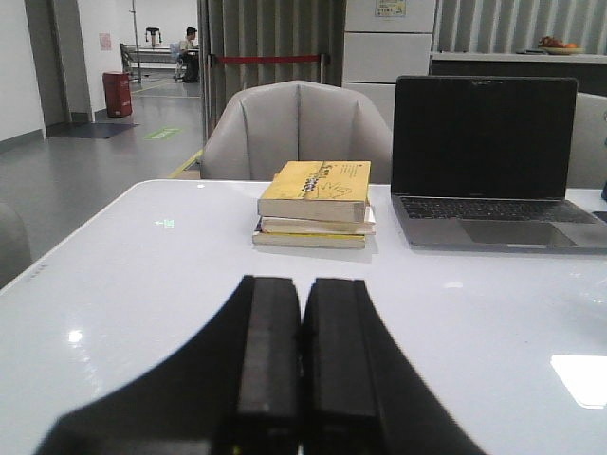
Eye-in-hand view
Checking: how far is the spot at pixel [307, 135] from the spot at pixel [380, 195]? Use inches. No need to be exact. Straight-line distance, the spot at pixel [307, 135] to the spot at pixel [380, 195]: 16 inches.
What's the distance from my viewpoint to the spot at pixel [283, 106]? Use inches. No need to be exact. The distance from the camera to the spot at pixel [283, 106] is 46 inches.
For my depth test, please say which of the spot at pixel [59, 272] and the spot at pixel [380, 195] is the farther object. Between the spot at pixel [59, 272] and the spot at pixel [380, 195], the one lying at greater depth is the spot at pixel [380, 195].
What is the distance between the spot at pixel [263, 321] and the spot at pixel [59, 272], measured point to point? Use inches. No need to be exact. Straight-line distance, the spot at pixel [263, 321] to the spot at pixel [59, 272]: 21 inches.
